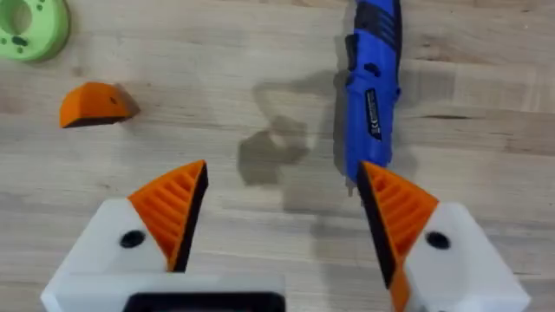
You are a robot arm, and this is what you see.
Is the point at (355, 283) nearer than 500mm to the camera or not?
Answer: Yes.
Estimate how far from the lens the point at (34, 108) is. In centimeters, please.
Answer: 35.5cm.
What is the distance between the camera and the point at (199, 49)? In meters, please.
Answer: 0.341m.
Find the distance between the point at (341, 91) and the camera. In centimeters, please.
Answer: 34.6cm.
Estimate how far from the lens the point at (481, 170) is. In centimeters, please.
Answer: 35.8cm.
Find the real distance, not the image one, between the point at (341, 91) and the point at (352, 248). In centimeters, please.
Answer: 18.4cm.
